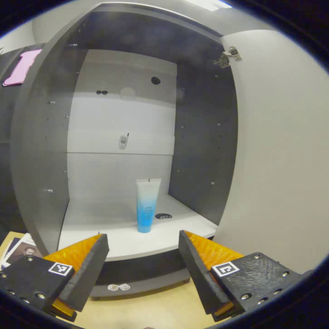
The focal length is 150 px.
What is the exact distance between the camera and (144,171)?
53.1cm

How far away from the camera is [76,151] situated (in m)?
0.40

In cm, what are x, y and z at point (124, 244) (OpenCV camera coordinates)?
(-7.6, 18.4, 24.7)

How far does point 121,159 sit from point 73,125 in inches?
8.29

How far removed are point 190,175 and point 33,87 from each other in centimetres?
46.5

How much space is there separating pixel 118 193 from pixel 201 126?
0.38 metres

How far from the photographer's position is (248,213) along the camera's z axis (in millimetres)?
256

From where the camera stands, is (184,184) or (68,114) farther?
(184,184)

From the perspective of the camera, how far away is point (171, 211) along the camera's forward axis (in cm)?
43.0

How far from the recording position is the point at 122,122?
0.47 metres

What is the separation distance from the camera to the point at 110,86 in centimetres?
42.5

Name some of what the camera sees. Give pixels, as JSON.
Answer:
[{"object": "pale cabinet door", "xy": [290, 151]}]

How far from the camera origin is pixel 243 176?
280mm

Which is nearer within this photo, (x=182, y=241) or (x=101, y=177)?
(x=182, y=241)

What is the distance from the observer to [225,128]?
0.34m

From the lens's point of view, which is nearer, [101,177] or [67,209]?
[67,209]

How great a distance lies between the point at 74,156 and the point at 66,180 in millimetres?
95

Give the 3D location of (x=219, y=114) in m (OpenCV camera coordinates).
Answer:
(0.152, -0.152, 0.354)
